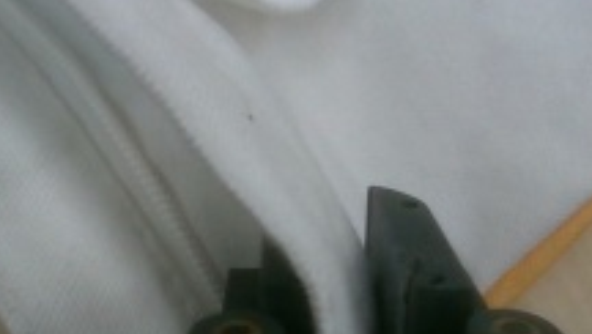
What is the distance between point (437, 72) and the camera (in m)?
0.14

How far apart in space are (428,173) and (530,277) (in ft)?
0.10

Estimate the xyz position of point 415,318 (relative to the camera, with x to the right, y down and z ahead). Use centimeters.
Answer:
(1.5, 1.9, 7.4)

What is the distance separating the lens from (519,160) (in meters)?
0.14

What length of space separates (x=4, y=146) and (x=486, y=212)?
9.5 centimetres

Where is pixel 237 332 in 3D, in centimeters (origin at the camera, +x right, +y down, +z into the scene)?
(-0.7, 2.0, 7.1)

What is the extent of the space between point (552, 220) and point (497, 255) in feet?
0.06

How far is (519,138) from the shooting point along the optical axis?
0.456ft

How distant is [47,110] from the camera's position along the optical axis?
97 millimetres

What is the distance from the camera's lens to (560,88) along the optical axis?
148mm

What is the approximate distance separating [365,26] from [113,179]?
0.07 meters

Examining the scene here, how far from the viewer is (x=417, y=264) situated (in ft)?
0.26

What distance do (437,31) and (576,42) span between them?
4.0 centimetres

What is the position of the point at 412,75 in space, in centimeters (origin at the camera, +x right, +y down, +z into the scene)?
(2.7, -2.1, 13.9)

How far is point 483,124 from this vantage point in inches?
5.45

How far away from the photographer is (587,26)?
158 mm

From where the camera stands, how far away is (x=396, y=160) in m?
0.13
